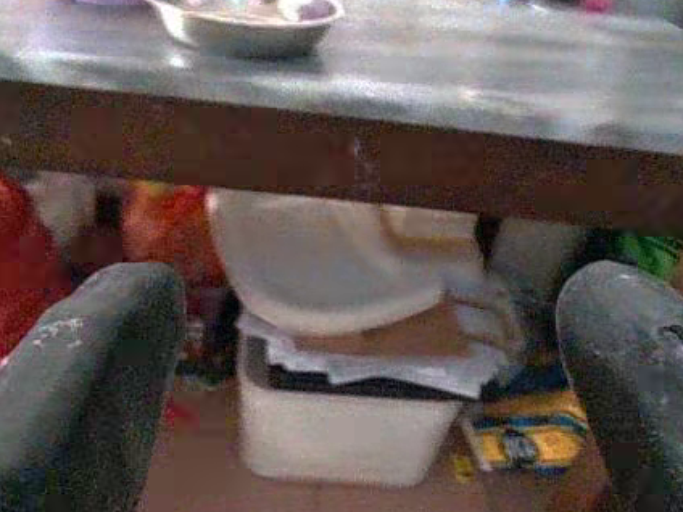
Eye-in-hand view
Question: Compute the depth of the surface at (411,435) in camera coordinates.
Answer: 890mm

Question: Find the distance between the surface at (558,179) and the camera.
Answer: 448mm

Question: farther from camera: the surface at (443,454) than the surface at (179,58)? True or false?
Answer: true

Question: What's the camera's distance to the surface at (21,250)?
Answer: 672mm

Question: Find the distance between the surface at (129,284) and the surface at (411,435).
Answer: 847mm

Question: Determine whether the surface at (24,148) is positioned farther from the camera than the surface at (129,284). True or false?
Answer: true

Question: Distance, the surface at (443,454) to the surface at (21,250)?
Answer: 715mm

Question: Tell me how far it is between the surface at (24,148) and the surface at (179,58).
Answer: 120mm

